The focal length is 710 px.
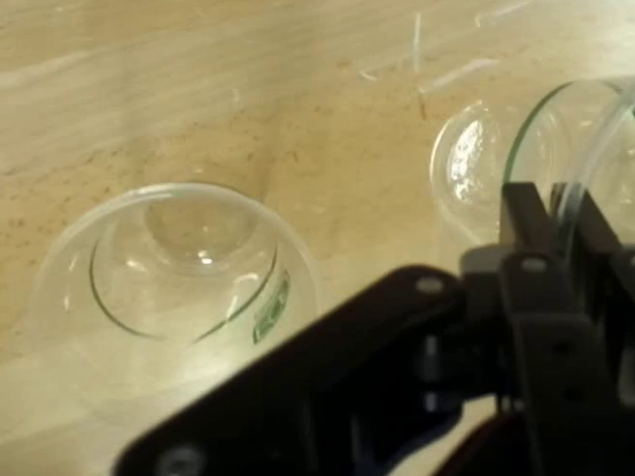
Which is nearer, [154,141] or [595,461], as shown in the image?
[595,461]

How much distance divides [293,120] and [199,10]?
6.4 centimetres

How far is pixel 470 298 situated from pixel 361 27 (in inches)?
9.00

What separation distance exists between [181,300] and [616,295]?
27.6cm

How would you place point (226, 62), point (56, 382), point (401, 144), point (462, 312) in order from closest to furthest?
point (462, 312) → point (226, 62) → point (401, 144) → point (56, 382)

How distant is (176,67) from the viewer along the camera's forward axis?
32.8 cm

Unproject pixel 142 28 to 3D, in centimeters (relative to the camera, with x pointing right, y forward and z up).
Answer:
(-7.4, 32.0, 9.2)

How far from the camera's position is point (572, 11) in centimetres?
33.3

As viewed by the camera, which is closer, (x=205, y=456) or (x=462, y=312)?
(x=205, y=456)

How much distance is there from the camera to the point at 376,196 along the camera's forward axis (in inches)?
14.25

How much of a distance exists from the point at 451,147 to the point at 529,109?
0.148 feet

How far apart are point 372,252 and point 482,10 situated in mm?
135

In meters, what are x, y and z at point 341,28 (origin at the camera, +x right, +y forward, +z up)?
(0.011, 0.328, 0.098)

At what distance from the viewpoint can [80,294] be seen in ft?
1.194

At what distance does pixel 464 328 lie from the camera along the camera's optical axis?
12.1cm

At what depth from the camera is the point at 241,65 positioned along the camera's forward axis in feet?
1.084

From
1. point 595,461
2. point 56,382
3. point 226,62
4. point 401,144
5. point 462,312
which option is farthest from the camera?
point 56,382

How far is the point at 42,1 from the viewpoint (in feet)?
1.026

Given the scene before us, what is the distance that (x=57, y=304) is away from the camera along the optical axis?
36.4cm

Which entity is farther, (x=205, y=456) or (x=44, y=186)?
(x=44, y=186)

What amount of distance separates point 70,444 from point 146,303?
0.086m

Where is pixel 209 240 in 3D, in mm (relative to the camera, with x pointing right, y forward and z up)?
(-51, 360, -1)

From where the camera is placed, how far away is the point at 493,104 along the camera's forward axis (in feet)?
1.144
